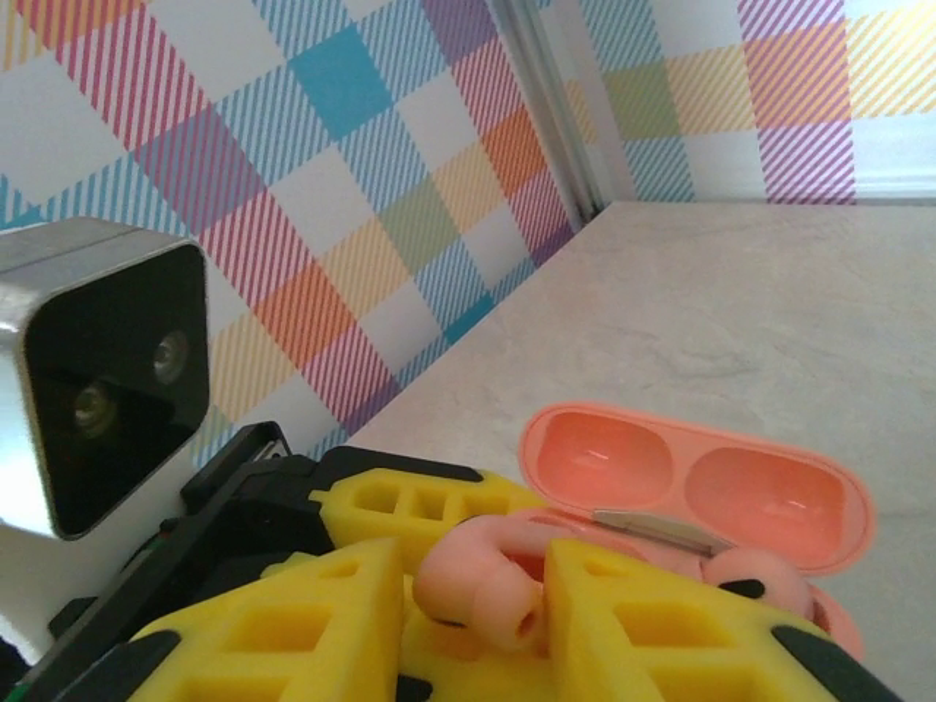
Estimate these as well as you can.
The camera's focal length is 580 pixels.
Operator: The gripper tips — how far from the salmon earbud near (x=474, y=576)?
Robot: 0.011 metres
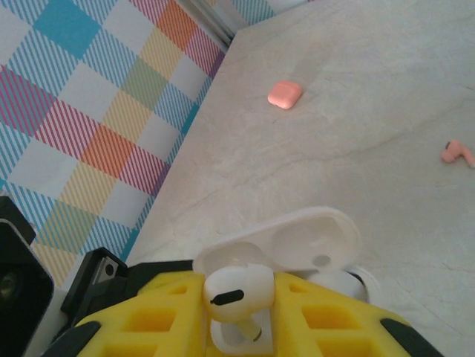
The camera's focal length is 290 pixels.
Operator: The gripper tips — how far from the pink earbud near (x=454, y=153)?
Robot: 0.291 metres
